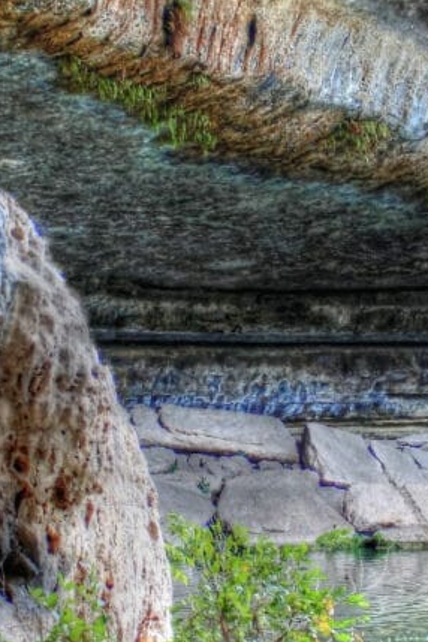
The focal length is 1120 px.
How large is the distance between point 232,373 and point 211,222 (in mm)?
6469

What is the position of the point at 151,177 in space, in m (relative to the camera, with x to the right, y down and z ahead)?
(-0.66, -1.53, 11.95)

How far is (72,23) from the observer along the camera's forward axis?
8.47m

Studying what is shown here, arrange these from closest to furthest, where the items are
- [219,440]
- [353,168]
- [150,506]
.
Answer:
[150,506]
[353,168]
[219,440]

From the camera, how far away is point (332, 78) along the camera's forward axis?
10.6m

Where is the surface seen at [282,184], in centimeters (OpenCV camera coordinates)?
(76, -152, 1242)

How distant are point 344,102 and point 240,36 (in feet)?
5.20

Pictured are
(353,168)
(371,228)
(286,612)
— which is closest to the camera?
(286,612)

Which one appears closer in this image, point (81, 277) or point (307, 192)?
point (307, 192)

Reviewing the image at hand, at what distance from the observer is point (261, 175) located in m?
12.1

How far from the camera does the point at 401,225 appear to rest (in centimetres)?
1418

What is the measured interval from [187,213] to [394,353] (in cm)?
704

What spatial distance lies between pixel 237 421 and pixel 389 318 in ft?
13.6

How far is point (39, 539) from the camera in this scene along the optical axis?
3.68 m

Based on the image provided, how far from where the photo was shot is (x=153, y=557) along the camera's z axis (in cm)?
442

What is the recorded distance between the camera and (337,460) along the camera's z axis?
67.2 feet

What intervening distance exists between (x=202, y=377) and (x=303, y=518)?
304 centimetres

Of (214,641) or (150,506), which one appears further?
(150,506)

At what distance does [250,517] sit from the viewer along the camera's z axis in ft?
62.7

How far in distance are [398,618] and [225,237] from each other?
5.17 metres

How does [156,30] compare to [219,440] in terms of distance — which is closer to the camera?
[156,30]

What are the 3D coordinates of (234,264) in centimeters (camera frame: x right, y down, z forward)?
(29, -79, 1562)

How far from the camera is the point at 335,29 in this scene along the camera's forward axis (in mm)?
10284
